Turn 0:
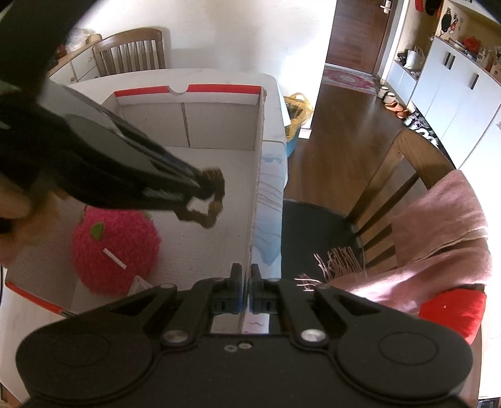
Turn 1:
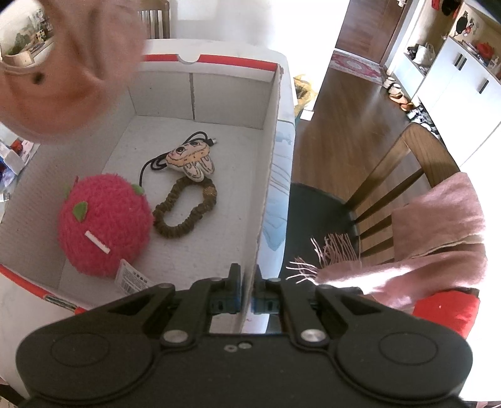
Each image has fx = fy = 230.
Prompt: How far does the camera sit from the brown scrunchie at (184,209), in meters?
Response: The camera is separated from the brown scrunchie at (184,209) by 0.254m.

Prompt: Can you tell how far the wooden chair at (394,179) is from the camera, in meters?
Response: From the viewpoint of this photo, the wooden chair at (394,179) is 1.336m away.

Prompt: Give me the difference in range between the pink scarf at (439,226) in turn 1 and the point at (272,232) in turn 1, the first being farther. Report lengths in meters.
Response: With the point at (272,232) in turn 1 set to zero depth, the pink scarf at (439,226) in turn 1 sits at 0.066m.

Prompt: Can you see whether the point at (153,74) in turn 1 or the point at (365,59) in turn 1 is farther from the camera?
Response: Of the two, the point at (153,74) in turn 1 and the point at (365,59) in turn 1, the farther is the point at (365,59) in turn 1.

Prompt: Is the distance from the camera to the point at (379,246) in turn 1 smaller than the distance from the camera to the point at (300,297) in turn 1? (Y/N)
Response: N

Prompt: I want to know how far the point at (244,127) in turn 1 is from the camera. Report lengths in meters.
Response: The distance between the lens and the point at (244,127) in turn 1 is 0.318m.

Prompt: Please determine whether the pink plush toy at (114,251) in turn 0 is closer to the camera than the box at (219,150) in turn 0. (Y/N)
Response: Y

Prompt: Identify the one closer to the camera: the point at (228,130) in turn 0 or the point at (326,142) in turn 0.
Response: Measured from the camera, the closer of the point at (228,130) in turn 0 and the point at (326,142) in turn 0 is the point at (228,130) in turn 0.

